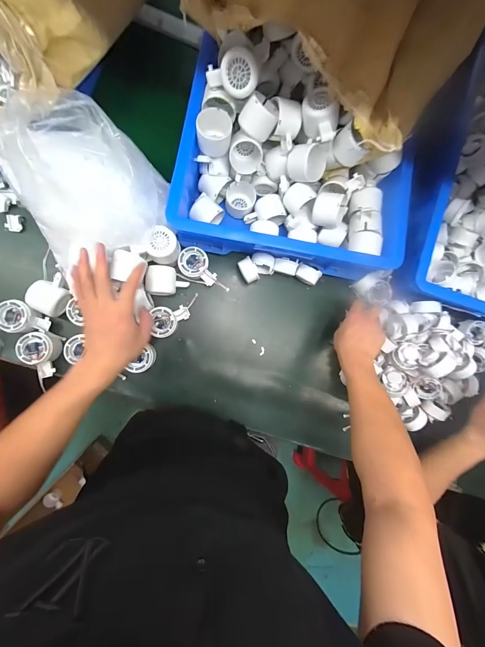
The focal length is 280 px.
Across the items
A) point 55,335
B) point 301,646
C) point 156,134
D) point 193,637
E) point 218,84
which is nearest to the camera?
point 193,637

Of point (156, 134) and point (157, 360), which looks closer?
point (157, 360)

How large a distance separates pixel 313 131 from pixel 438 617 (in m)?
0.623

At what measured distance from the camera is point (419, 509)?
1.009 ft

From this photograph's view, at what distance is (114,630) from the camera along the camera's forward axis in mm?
160

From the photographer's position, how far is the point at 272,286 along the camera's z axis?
60.4 cm

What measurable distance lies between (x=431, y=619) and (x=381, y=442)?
0.168m

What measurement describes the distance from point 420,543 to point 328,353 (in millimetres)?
395

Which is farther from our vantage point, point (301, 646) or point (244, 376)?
point (244, 376)

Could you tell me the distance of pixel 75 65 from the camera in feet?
1.482

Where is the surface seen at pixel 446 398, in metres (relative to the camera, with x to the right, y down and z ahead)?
(0.443, 0.163, 0.600)

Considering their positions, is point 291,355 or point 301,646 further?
point 291,355

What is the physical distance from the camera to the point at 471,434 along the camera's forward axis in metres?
0.533

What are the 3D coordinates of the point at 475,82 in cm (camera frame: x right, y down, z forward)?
(45.5, -47.0, 54.0)

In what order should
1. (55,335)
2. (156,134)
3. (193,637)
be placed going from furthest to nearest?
1. (156,134)
2. (55,335)
3. (193,637)

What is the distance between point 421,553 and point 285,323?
41.4 centimetres

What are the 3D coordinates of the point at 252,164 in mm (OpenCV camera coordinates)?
(19, -303, 525)

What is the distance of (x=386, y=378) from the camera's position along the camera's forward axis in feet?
1.847

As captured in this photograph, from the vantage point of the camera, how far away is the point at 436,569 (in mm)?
277

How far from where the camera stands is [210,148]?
495 mm

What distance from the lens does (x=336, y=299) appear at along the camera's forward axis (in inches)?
24.70

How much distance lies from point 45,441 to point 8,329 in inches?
11.26

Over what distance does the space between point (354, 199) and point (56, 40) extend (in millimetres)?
545
